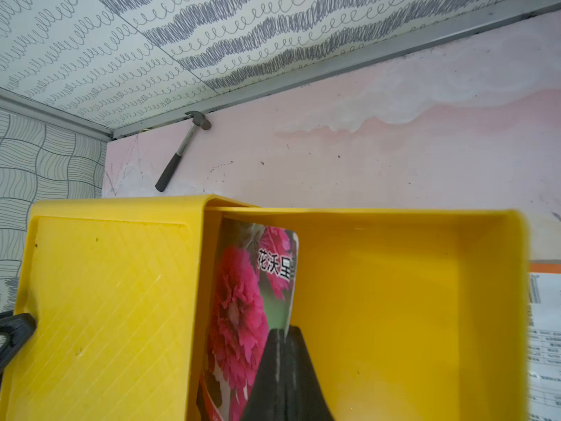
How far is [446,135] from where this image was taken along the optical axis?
259 millimetres

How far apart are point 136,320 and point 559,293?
329mm

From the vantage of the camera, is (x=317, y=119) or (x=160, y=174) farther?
(x=160, y=174)

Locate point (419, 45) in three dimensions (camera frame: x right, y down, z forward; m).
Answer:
(0.173, -0.191, 0.289)

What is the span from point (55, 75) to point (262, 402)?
1.955 feet

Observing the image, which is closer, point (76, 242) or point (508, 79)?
point (76, 242)

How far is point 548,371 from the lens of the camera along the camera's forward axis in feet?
0.662

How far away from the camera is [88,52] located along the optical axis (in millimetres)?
360

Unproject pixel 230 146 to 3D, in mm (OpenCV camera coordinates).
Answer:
(-86, -104, 407)

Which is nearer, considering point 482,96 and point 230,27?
point 482,96

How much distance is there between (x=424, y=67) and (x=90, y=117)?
0.692 meters

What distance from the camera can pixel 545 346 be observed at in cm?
20.5

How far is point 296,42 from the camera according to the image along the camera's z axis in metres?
0.325

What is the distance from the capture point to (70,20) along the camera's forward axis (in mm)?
305

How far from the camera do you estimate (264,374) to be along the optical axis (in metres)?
0.071

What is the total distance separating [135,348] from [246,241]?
77mm

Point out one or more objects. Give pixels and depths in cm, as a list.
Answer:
- pink-magenta glossy seed packet (240, 310): 12.6 cm

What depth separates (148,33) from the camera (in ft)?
1.056
